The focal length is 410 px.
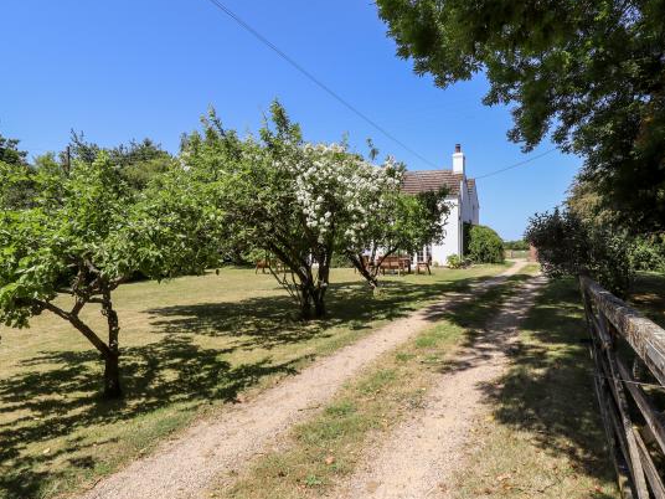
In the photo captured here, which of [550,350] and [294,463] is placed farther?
[550,350]

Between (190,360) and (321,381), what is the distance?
347 centimetres

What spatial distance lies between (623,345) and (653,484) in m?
6.57

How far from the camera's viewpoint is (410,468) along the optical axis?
185 inches

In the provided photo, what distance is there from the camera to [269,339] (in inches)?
430

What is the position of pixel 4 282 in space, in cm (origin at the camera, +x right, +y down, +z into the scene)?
(-401, 40, 529)

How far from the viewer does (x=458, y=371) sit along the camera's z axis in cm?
773

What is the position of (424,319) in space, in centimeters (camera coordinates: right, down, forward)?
(280, 211, 1239)

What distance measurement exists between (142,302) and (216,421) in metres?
14.1

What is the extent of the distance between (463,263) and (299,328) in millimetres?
24665

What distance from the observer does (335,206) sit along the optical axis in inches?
481

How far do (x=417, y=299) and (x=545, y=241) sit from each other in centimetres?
516

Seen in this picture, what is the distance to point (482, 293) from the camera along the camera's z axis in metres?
17.2

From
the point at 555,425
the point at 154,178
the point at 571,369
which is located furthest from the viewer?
the point at 154,178

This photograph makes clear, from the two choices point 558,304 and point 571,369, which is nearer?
point 571,369

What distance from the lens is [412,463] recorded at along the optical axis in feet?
15.8

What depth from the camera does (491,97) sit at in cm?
1054

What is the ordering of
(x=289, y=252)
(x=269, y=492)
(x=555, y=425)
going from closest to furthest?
(x=269, y=492)
(x=555, y=425)
(x=289, y=252)

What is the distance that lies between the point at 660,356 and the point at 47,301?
6.98 m

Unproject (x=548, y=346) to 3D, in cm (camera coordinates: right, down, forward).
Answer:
(469, 210, 877)

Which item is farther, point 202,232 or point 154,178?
point 154,178

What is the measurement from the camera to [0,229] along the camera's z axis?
5518 mm

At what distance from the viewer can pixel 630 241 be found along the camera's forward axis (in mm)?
13696
